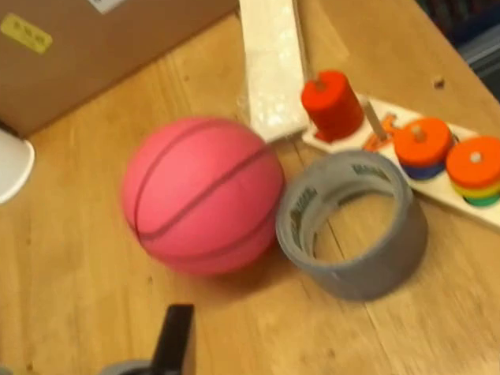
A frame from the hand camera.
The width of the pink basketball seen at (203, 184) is 10cm.
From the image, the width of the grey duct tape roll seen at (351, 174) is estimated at 10cm.
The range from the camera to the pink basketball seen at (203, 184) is 37cm.
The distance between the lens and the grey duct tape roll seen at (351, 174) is 41cm.
